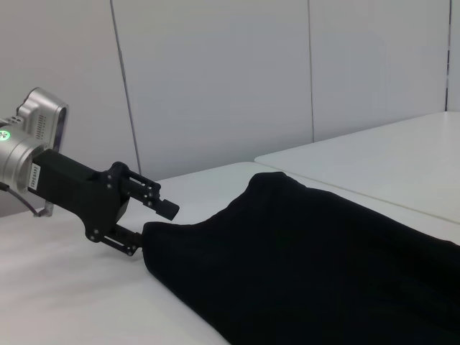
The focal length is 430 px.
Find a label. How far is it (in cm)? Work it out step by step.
Location: (36, 169)
Edge pixels: (32, 188), (36, 165)
Size in pixels = √((36 - 32)² + (188 - 165)²) = 23 px
Real size ≈ 2.4 cm
Depth = focal length × real size / size in pixels = 430 × 2.4 / 23 = 44.9 cm
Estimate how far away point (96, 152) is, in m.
0.781
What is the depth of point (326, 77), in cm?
95.4
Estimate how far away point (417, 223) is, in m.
0.488
